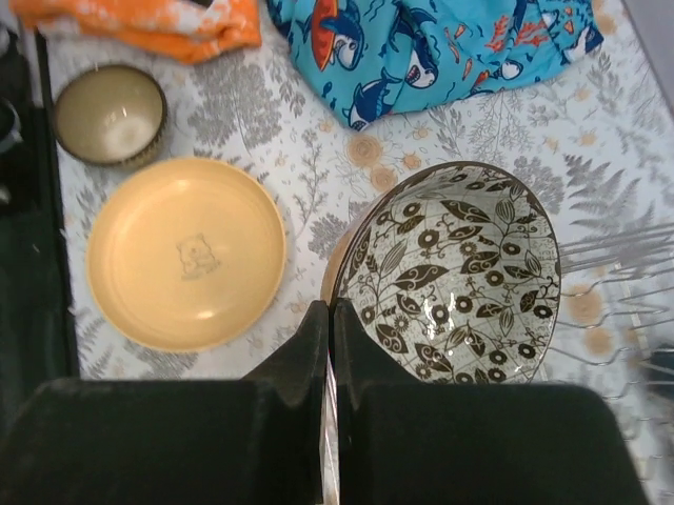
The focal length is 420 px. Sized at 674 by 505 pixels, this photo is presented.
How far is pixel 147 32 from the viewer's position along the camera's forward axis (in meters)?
0.455

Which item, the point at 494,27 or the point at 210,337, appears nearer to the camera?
the point at 210,337

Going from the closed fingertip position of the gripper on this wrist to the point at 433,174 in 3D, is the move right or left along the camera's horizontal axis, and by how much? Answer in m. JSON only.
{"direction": "right", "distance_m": 0.040}

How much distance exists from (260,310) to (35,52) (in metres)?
0.420

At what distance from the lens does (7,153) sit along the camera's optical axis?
1.473 feet

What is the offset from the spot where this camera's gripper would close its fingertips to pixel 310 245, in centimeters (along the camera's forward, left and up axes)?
(29.3, 2.8, 3.1)

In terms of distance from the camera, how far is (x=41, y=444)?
3.1 cm

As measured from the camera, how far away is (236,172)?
16.87 inches

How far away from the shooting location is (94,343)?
417mm

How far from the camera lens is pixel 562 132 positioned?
476mm

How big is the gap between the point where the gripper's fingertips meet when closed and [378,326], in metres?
0.045

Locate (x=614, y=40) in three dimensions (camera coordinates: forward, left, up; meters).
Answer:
(0.504, -0.341, 0.267)

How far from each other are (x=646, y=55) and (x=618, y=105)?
0.083m

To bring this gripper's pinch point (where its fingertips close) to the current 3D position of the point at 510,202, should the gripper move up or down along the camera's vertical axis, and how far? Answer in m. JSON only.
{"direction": "up", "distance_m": 0.043}

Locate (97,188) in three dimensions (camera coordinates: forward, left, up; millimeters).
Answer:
(450, 263, 75)

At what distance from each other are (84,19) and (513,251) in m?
0.502

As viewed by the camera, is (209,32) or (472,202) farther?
(209,32)

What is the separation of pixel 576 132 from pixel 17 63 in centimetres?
65.0

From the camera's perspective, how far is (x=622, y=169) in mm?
468

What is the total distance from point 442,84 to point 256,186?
0.742ft

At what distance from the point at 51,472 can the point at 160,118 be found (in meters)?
0.474

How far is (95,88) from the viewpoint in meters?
0.426

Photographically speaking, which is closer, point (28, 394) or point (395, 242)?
point (395, 242)

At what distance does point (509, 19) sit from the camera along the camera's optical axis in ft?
1.518

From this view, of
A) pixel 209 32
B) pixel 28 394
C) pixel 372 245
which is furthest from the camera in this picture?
pixel 209 32

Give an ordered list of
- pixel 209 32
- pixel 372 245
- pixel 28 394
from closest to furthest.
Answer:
pixel 372 245 → pixel 28 394 → pixel 209 32

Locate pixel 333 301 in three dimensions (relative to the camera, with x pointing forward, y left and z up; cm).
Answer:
(14.0, 0.1, -1.5)
